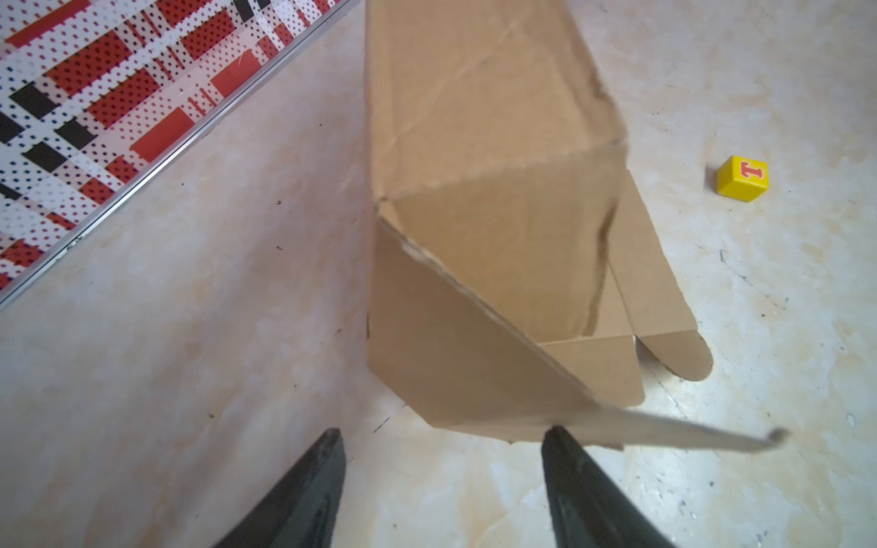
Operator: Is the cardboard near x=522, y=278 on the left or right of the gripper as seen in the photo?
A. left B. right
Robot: B. right
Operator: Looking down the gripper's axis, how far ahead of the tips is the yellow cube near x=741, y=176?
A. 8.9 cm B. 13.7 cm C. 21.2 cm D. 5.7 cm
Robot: C. 21.2 cm
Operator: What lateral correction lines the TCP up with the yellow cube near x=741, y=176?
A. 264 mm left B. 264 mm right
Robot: B. 264 mm right
